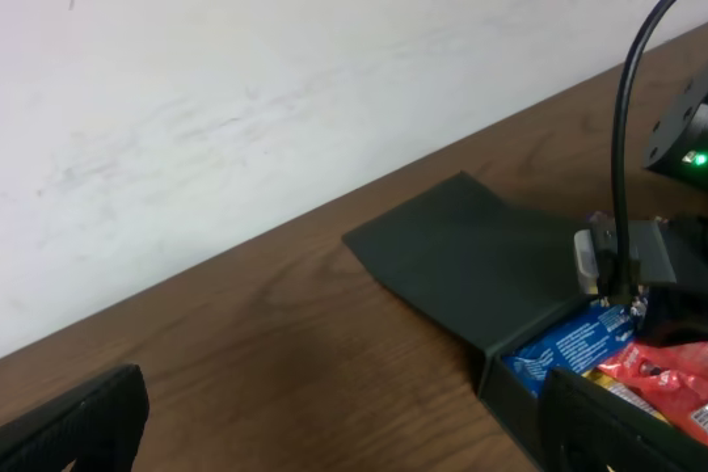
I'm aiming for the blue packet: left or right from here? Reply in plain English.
Right for the blue packet.
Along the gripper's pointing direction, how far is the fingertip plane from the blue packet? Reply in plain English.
21.0 cm in the pointing direction.
